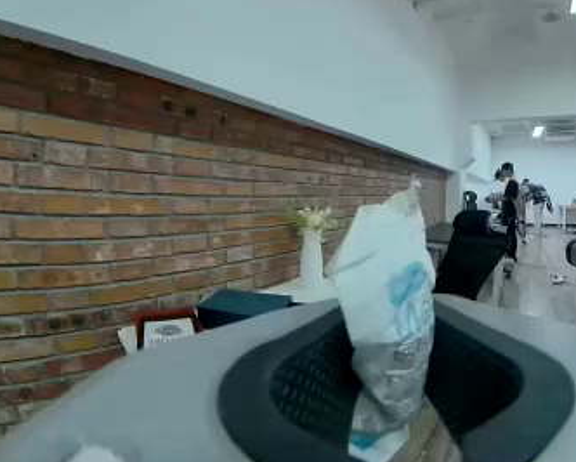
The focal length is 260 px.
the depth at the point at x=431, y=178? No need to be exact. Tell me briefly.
Somewhere near 2.4 m.
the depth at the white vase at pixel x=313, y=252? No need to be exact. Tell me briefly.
Close to 1.1 m.
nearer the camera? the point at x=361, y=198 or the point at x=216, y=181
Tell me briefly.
That would be the point at x=216, y=181.
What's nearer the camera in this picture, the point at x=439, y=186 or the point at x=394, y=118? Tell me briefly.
The point at x=394, y=118 is the nearer one.
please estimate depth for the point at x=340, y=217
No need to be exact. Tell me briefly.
Its depth is about 1.4 m.
